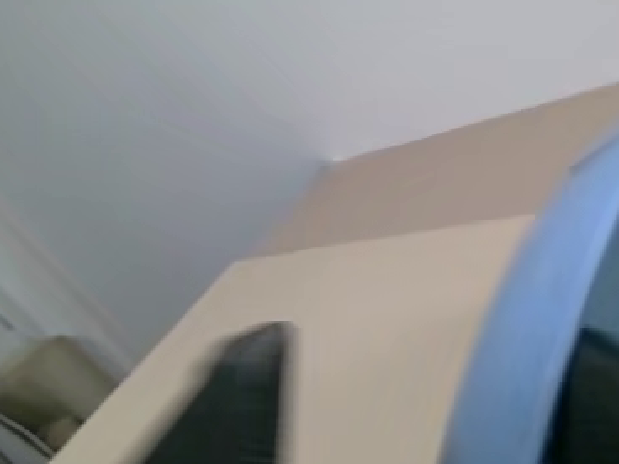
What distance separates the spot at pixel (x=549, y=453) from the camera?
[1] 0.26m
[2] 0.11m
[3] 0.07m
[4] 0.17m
[3]
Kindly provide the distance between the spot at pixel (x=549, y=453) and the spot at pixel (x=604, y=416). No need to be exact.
0.01m
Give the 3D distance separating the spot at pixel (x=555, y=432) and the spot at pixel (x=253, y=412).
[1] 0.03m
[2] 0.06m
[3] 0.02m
[1]
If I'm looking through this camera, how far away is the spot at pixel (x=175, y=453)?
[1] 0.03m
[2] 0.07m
[2]
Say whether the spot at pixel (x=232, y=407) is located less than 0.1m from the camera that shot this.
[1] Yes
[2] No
[1]
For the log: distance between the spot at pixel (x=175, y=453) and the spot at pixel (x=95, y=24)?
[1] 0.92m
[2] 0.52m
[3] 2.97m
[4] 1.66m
[1]
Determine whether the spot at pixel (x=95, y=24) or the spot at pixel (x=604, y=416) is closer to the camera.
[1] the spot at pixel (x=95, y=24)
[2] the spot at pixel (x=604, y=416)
[2]
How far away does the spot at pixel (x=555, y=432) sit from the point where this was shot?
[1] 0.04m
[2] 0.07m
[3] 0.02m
[2]
